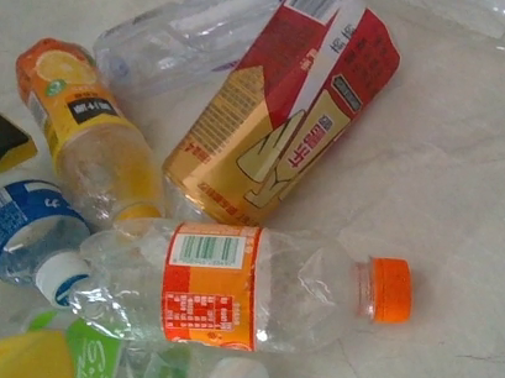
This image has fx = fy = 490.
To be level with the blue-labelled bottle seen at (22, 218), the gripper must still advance 195 millimetres.
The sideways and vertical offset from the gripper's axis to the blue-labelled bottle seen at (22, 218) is 183 millimetres to the left and 92 millimetres down.
